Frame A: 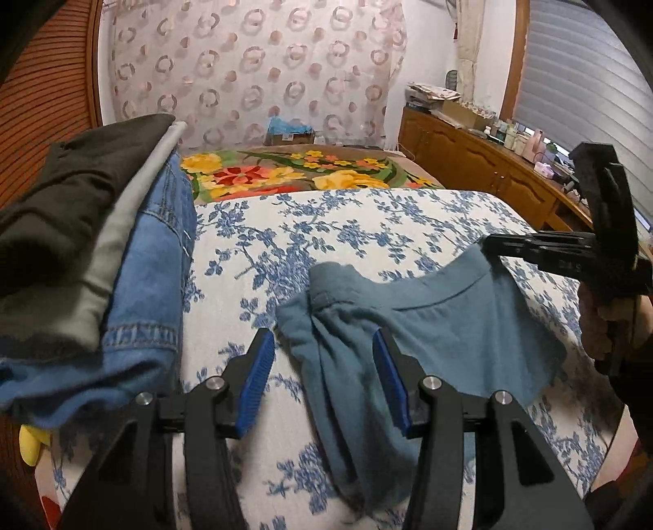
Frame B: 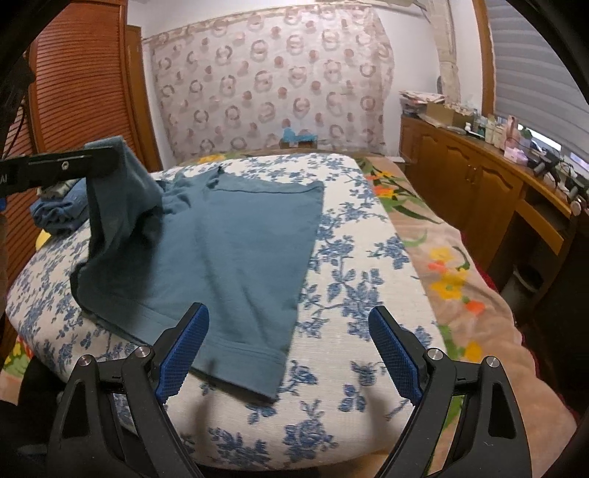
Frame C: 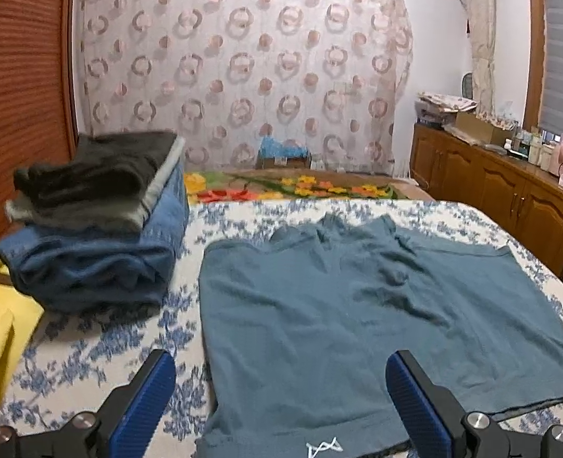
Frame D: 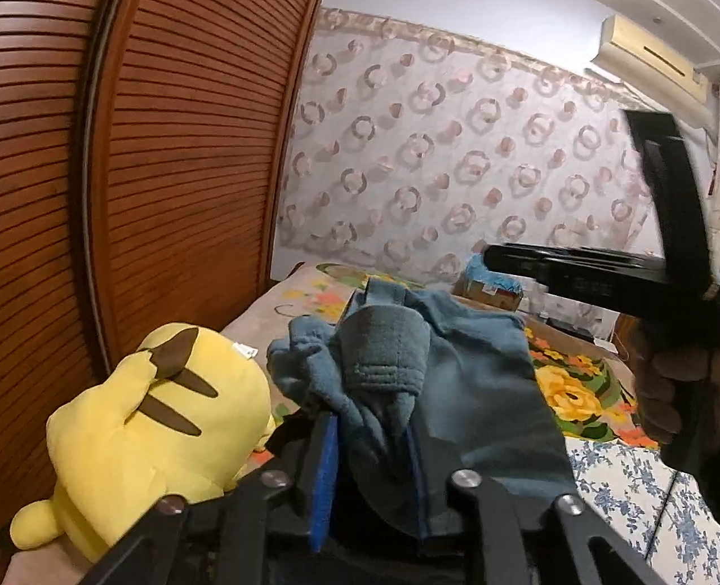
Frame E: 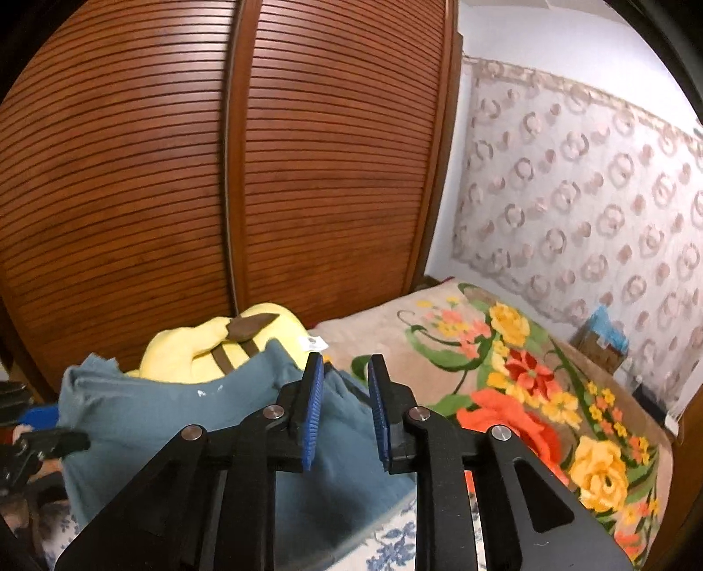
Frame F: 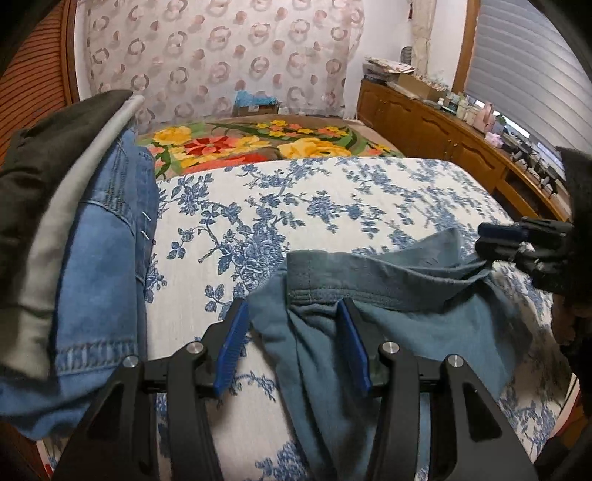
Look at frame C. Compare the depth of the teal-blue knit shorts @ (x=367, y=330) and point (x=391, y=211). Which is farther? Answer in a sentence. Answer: My answer is point (x=391, y=211).
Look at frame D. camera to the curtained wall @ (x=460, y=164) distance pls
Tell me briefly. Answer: Roughly 1775 mm.
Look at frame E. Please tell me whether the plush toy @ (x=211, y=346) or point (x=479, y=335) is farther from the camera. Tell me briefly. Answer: Point (x=479, y=335), I'd say.
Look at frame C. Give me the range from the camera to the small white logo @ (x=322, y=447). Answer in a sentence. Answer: I'd say 161 mm.
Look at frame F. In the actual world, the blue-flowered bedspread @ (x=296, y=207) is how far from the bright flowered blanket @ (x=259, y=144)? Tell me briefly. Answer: Somewhere around 802 mm.
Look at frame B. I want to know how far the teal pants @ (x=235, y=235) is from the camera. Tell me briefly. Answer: 235 mm, roughly.
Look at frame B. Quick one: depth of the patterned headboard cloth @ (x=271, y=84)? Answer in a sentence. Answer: Its depth is about 1643 mm.
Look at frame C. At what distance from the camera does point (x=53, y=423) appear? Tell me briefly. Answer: Looks like 155 mm.
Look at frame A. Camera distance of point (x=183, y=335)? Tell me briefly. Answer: Somewhere near 157 mm.
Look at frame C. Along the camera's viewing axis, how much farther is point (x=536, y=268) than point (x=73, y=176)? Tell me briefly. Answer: About 135 mm further away.
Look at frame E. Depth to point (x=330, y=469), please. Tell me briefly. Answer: Roughly 137 mm.
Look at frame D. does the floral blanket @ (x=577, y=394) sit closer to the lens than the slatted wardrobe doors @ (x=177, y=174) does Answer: no
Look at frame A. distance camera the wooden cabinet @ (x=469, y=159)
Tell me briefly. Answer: Looks like 1296 mm.
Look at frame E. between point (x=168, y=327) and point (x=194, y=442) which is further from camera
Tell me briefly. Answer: Probably point (x=168, y=327).
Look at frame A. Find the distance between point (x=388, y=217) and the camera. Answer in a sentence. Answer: The camera is 289 mm from point (x=388, y=217).
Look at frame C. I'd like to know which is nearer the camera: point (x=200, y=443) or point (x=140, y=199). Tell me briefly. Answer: Closer: point (x=200, y=443)
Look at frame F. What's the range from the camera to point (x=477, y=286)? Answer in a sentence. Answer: That's 150 mm.
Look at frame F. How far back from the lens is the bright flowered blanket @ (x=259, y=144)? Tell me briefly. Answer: Around 895 mm.
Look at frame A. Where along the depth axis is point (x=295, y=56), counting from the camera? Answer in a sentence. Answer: The depth is 1285 mm.
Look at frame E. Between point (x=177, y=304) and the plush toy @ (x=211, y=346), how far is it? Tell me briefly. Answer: Roughly 252 mm.
